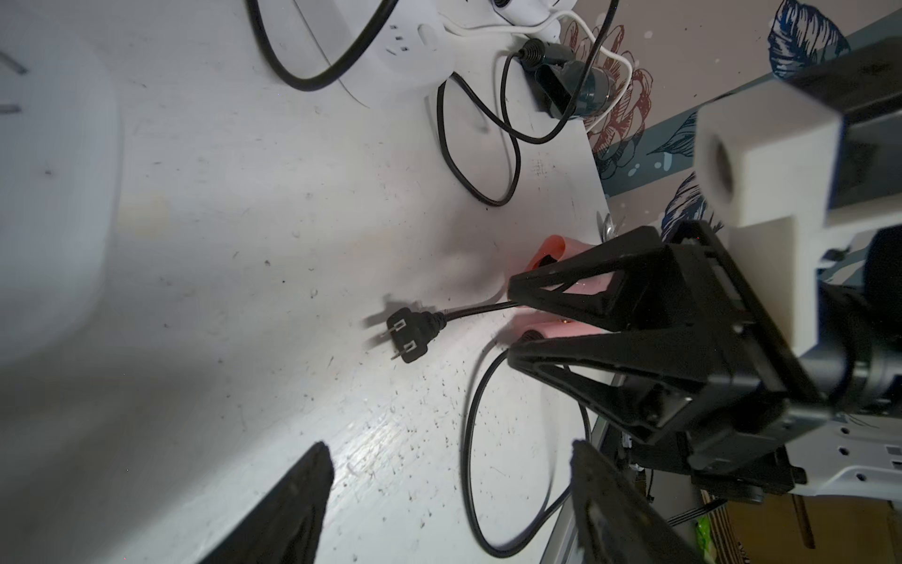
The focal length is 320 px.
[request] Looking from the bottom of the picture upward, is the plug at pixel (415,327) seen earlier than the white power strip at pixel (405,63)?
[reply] yes
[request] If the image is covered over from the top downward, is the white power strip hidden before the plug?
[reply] yes
